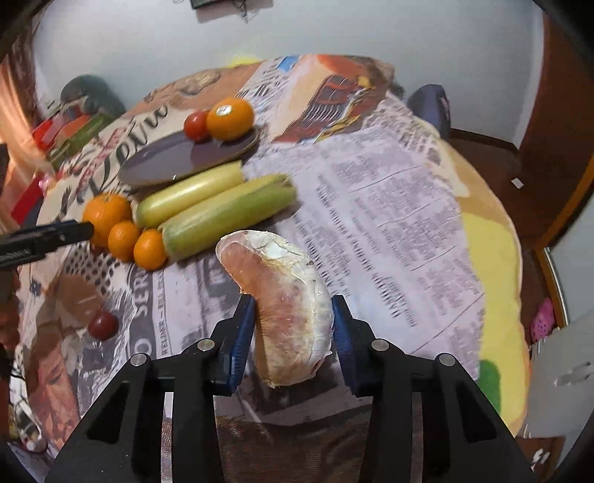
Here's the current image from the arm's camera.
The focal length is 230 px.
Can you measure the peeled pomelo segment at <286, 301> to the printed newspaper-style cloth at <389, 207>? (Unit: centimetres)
Roughly 12.9 cm.
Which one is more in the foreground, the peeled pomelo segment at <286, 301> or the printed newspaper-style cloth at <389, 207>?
The peeled pomelo segment.
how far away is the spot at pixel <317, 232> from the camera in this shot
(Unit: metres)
Roughly 0.175 m.
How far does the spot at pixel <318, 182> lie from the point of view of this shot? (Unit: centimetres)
Roughly 20.7 cm.
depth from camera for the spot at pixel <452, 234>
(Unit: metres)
Roughly 0.158 m.
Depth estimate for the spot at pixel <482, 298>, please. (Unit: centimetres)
Roughly 11.6 cm.
